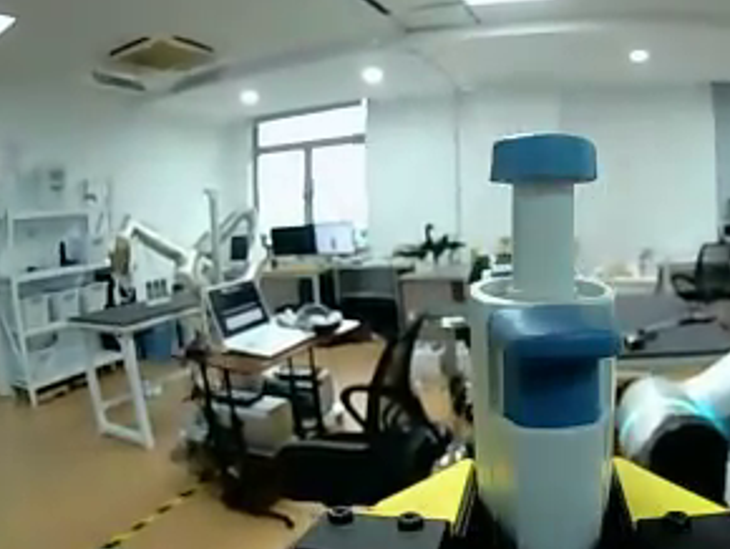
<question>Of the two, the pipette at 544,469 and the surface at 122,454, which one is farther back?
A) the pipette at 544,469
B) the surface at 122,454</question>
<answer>B</answer>
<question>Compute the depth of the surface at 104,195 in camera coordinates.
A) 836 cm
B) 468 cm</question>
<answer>B</answer>
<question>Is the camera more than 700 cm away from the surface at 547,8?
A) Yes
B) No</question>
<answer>B</answer>
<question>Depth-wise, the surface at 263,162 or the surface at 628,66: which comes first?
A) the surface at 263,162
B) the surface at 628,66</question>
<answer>B</answer>
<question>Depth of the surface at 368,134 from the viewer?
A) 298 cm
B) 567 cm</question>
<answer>B</answer>
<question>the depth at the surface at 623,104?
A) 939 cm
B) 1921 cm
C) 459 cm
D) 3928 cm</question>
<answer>C</answer>
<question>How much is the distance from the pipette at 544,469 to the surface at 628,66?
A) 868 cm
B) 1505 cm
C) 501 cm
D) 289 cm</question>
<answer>C</answer>
